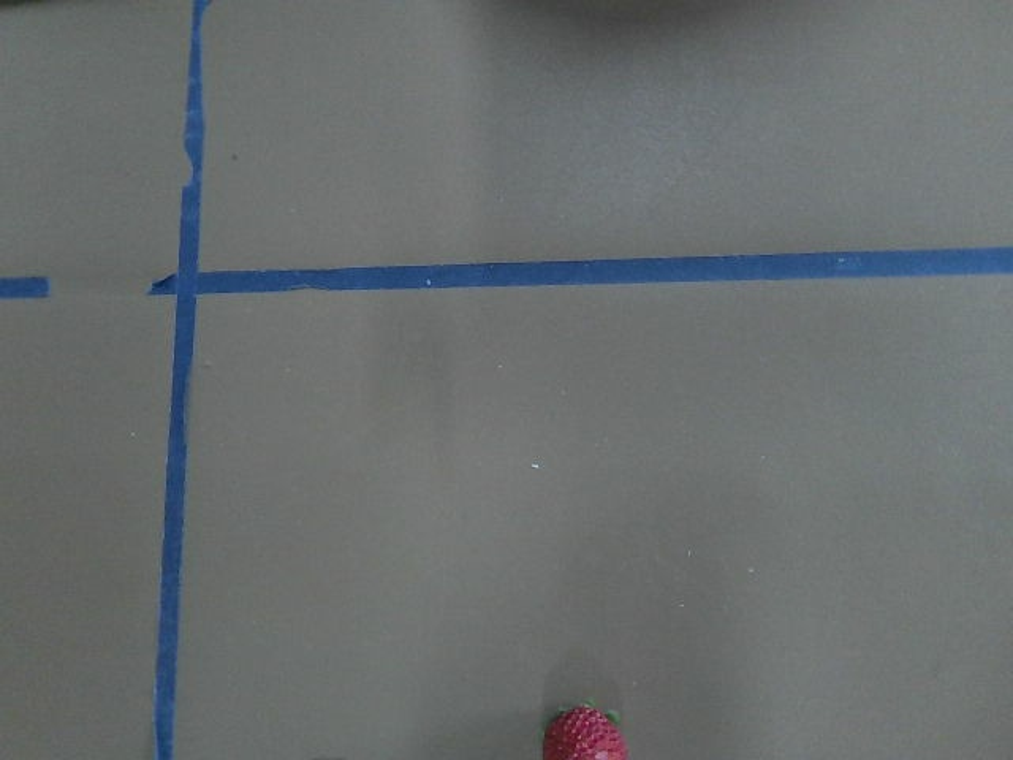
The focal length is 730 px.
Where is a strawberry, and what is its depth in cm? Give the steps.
Position in the image: (581, 735)
Endpoints: (546, 733), (619, 733)
Size in pixels = 619 - 546 = 73 px
True size: about 2.7 cm
Distance = focal length * true size / size in pixels = 730 * 2.7 / 73 = 27.0 cm
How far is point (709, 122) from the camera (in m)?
0.30
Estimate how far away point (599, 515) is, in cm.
29.3
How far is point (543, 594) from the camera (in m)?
0.29
